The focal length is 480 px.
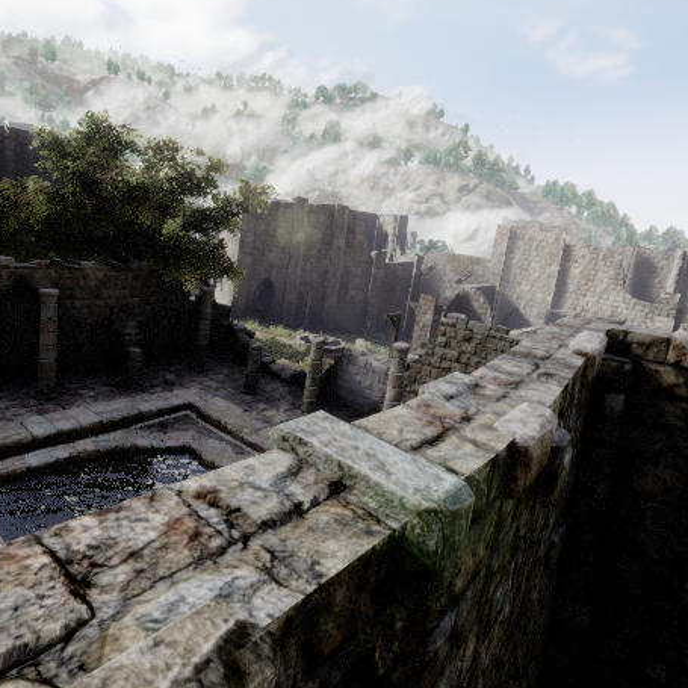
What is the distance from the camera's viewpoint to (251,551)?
55.5 inches

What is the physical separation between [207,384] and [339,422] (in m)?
20.3

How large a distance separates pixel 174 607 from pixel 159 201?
71.8 ft

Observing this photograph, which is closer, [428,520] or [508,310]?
[428,520]

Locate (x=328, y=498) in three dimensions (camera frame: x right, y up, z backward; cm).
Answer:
(-6, -53, -176)

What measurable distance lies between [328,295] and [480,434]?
45865mm

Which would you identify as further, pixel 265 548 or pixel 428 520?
pixel 428 520

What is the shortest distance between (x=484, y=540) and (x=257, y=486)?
1.53m

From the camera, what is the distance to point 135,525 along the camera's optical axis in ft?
4.59

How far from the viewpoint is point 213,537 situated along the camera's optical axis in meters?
1.43

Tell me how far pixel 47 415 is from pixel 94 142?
1331 cm

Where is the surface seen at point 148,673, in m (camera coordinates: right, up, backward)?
(-0.37, -0.62, -0.98)

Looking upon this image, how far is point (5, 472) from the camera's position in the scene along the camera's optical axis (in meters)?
13.5

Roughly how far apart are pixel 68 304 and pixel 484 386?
2046 cm

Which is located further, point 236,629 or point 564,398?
point 564,398

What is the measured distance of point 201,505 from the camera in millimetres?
1552

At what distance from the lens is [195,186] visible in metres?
24.8

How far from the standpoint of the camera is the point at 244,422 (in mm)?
17713

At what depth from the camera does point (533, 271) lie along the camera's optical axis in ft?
153

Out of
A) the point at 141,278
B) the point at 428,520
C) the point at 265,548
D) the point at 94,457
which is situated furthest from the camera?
the point at 141,278

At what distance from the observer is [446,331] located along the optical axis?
59.9 ft

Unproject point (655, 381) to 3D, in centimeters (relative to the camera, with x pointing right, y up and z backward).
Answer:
(380, -43, -616)

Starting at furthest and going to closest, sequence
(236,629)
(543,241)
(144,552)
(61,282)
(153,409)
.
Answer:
1. (543,241)
2. (61,282)
3. (153,409)
4. (144,552)
5. (236,629)
